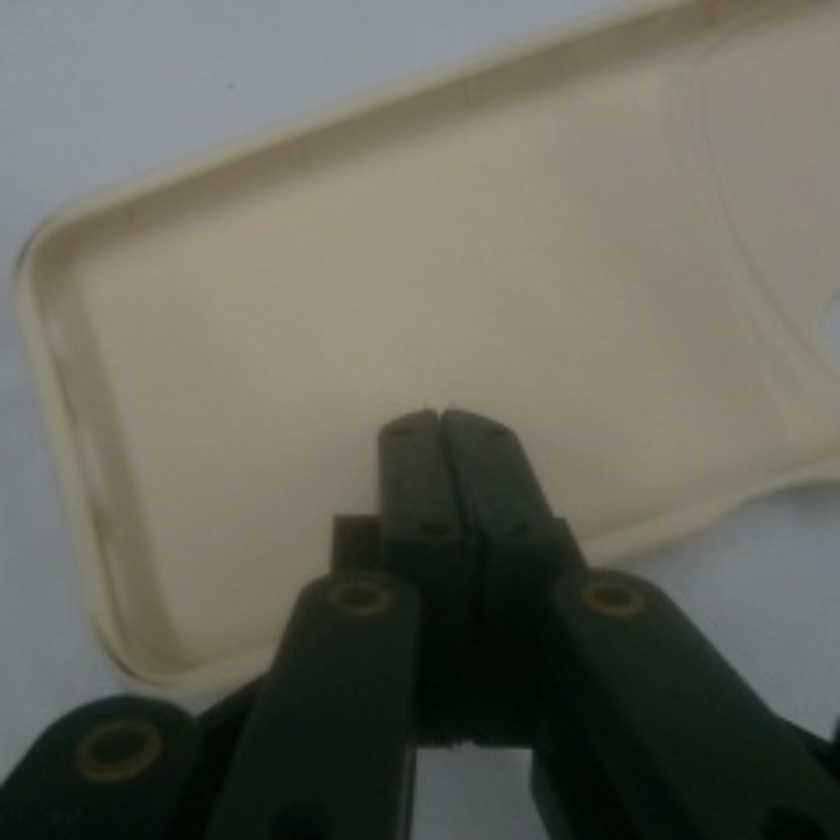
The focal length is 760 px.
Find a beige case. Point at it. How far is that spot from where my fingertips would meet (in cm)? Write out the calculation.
Where the fingertips would meet: at (430, 464), depth ≈ 11.2 cm
Beige case: at (558, 243), depth ≈ 12.4 cm
Forward = object depth - fingertip depth = 12.4 - 11.2 = 1.2 cm
Right of the fingertips ≈ 2.2 cm
Down from the fingertips ≈ -3.5 cm
Distance = √(forward² + right² + down²) = √(1.2² + 2.2² + (-3.5)²) = 4.3 cm
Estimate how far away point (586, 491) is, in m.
0.116
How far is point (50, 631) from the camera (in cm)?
12.1
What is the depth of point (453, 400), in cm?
12.1
